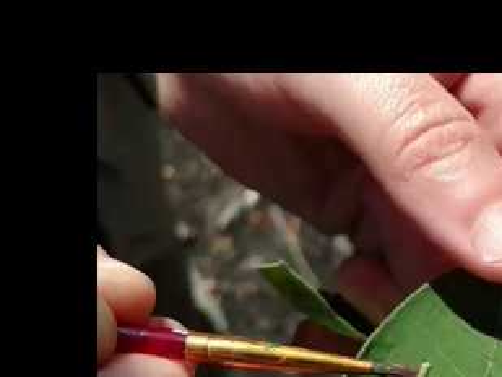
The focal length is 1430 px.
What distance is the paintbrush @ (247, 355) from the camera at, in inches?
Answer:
I'd estimate 12.7 inches.
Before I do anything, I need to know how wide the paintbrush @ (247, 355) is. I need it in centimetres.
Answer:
0.7 centimetres wide.
